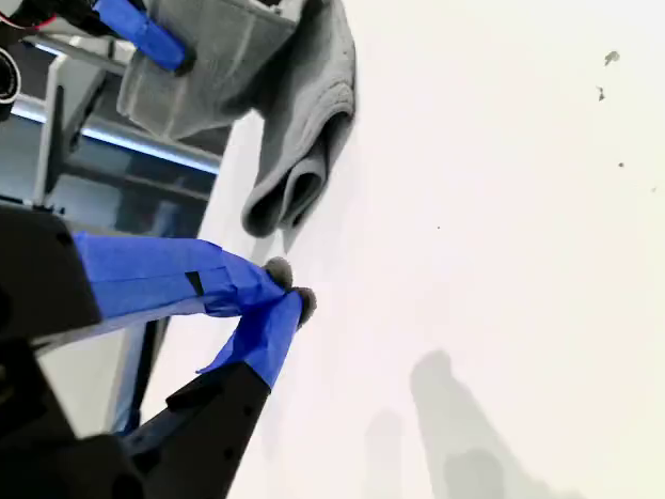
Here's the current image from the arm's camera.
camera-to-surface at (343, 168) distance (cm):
25.8
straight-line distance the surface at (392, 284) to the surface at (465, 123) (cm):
6.7
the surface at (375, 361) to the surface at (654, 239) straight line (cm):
10.8
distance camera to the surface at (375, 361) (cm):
18.8
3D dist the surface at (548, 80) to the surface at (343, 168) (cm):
12.7
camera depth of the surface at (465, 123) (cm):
17.6
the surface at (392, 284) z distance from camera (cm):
19.1
